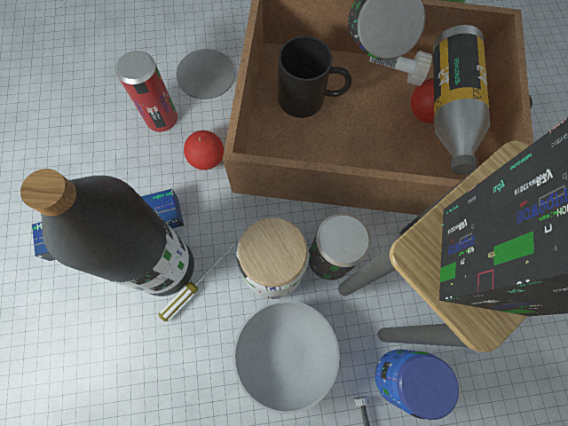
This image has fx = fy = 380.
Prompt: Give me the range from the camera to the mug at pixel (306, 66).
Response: 62.7 cm

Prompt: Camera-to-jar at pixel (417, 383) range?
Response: 42.5 cm

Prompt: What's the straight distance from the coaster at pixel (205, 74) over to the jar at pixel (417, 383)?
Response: 56.5 cm

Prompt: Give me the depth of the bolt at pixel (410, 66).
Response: 58.4 cm

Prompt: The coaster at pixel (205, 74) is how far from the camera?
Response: 65.9 cm

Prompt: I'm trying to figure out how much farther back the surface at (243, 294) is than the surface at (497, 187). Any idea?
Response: 32.2 cm

